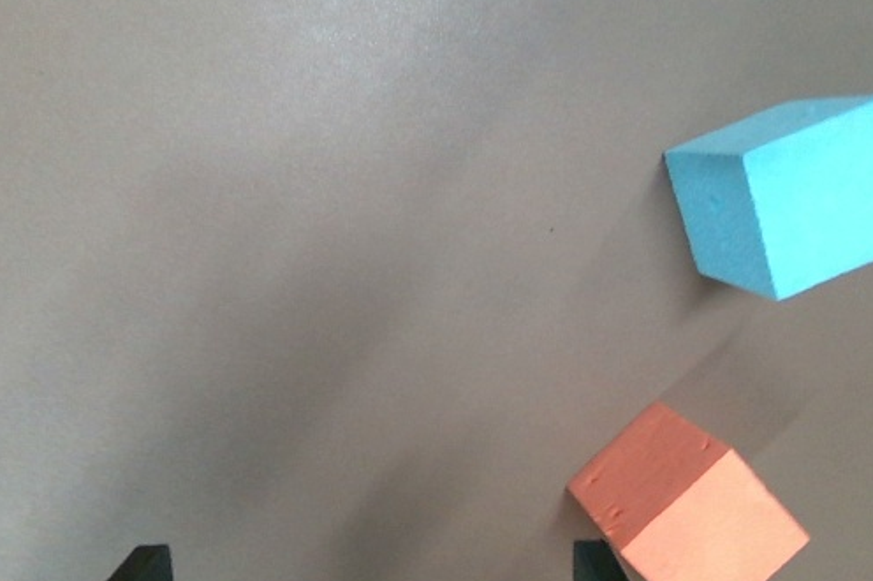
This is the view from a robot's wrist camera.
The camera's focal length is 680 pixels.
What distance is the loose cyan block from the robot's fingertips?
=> about 7.8 inches
